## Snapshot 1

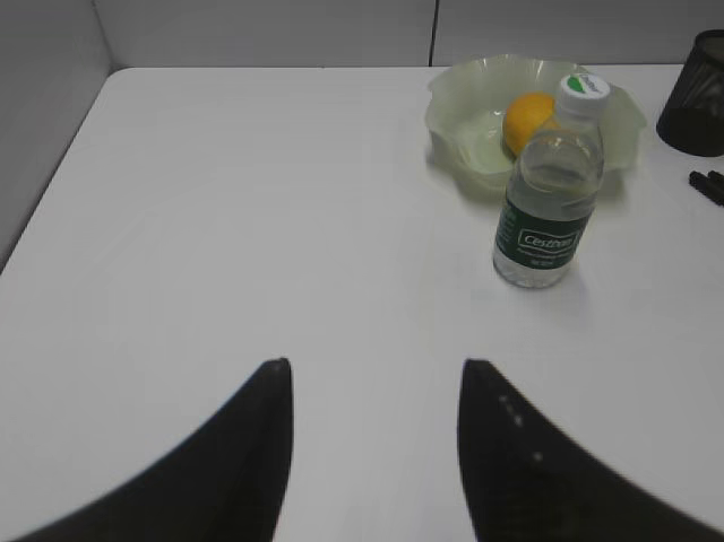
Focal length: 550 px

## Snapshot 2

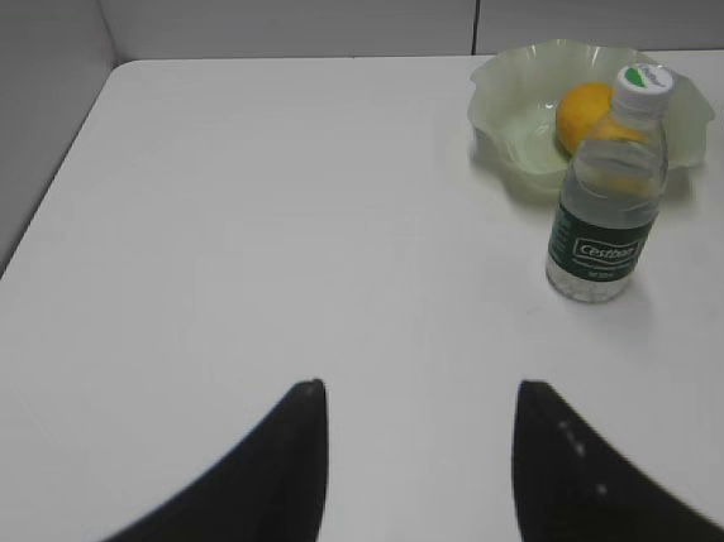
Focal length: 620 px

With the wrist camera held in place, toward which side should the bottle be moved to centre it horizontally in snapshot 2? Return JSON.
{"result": "left"}
